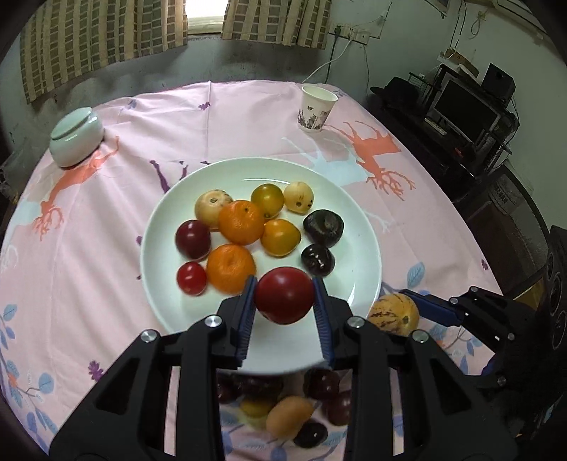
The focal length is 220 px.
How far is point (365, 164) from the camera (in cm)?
36.6
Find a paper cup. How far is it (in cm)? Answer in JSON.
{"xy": [316, 108], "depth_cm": 36.6}
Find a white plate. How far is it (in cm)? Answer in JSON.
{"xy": [358, 227], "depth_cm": 25.8}
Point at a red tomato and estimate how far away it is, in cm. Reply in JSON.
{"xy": [284, 300], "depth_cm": 10.2}
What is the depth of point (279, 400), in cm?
14.2
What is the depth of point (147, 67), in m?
0.658
